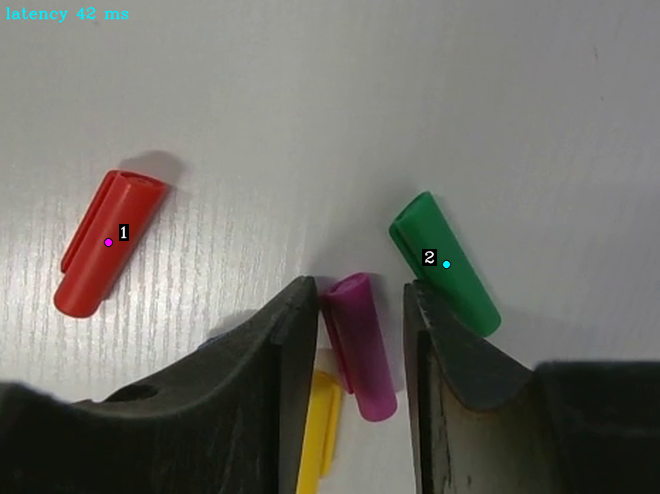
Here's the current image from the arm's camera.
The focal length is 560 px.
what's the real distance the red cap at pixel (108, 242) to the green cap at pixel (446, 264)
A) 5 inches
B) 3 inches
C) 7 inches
B)
